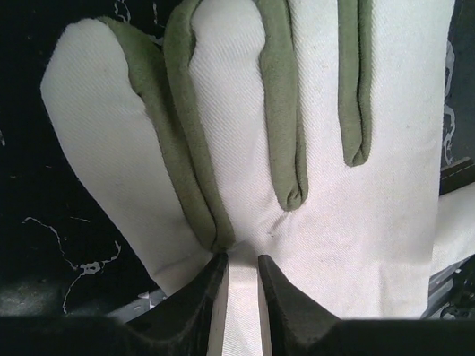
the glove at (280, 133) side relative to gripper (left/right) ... Right.
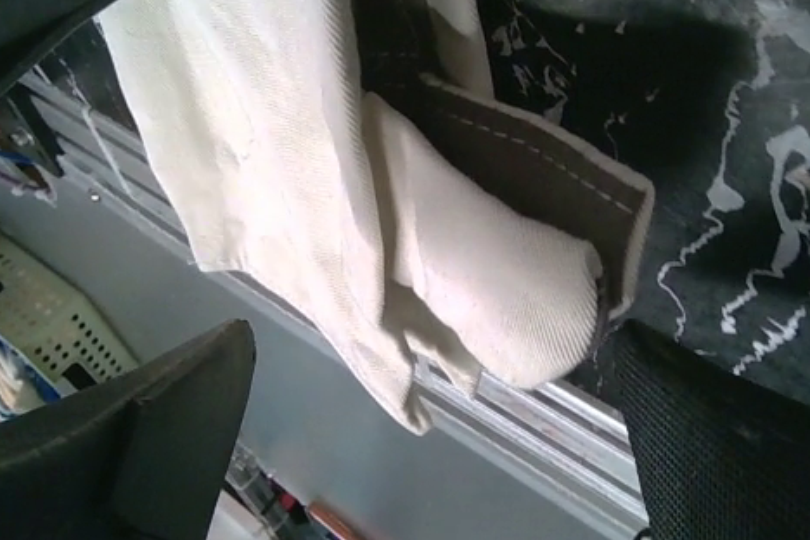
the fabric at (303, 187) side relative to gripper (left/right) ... Left.
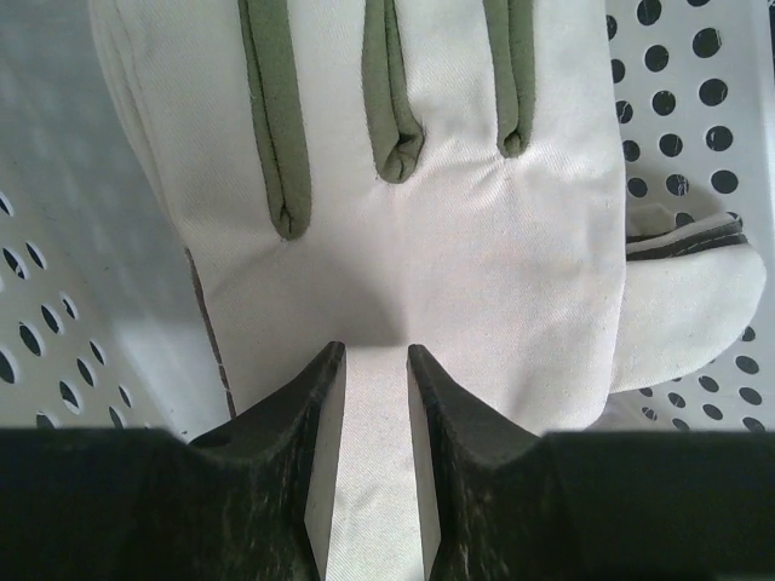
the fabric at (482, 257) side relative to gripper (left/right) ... Right.
